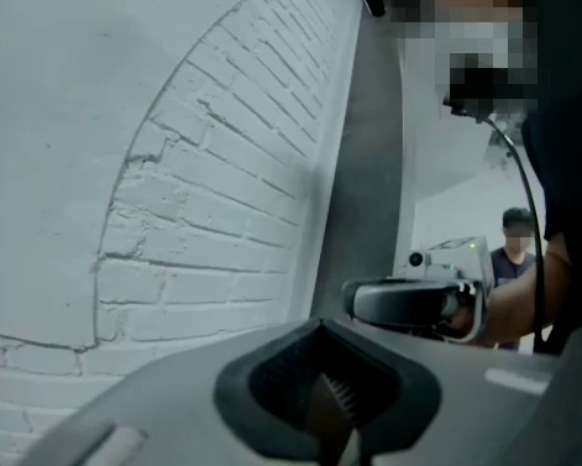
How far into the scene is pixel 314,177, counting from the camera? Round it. 49 cm
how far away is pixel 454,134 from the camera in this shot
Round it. 147 cm
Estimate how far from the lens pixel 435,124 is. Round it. 147 cm
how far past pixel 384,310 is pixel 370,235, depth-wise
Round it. 31 cm
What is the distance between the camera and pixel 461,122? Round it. 128 cm
